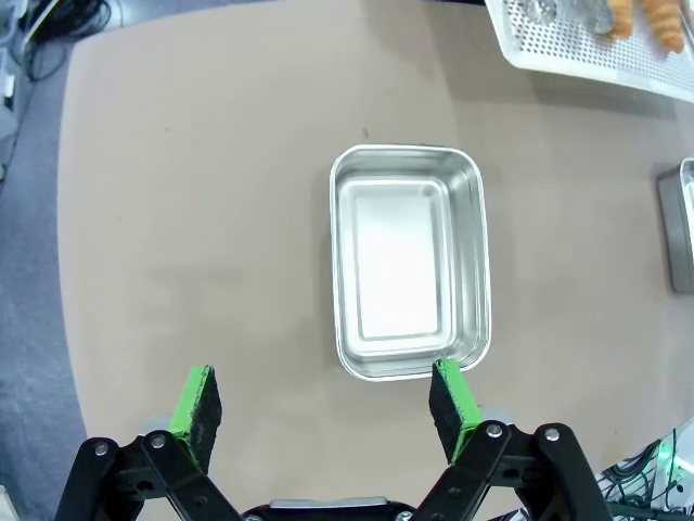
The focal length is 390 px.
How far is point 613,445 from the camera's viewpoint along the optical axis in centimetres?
37.9

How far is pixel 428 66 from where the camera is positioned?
14.67 inches

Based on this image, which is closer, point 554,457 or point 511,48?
point 554,457

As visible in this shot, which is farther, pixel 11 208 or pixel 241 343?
pixel 11 208

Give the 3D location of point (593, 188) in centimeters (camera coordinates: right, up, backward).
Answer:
(29.7, 9.4, -38.7)

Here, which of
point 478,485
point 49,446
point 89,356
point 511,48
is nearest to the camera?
point 478,485

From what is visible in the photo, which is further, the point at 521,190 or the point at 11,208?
the point at 11,208

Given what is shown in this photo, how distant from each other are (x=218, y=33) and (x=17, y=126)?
1519 mm

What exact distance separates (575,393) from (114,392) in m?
0.488

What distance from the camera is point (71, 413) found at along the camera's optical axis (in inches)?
44.99

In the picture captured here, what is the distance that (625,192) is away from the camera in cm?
39.2

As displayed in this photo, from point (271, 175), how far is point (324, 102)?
9.0cm

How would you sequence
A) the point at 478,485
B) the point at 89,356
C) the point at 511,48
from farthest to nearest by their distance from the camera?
the point at 89,356 → the point at 511,48 → the point at 478,485

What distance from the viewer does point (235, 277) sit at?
1.134 ft

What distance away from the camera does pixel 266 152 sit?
1.157ft

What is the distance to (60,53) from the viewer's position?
1.211 m

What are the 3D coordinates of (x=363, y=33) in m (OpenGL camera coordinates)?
(0.027, 0.251, -0.368)

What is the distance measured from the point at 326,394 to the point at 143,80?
0.366 meters

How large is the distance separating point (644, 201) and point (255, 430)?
53.2 centimetres

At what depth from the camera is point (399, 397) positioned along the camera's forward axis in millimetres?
355

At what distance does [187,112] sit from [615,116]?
20.19 inches

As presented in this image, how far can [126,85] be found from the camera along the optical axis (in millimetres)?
342

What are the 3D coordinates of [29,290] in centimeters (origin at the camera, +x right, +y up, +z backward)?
(-116.5, -8.1, -116.3)
